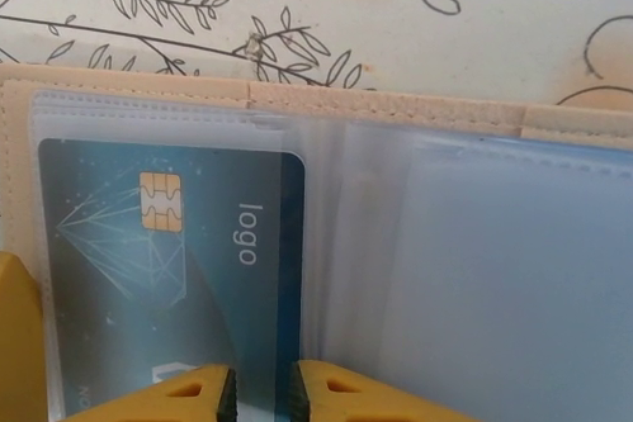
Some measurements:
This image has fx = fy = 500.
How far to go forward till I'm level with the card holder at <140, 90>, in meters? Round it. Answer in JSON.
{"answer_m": 0.03}
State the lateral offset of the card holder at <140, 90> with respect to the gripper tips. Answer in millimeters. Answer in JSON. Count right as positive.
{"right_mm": -24}
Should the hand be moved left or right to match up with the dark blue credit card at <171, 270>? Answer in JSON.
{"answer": "left"}
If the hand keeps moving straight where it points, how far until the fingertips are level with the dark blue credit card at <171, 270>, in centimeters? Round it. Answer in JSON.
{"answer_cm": 1}
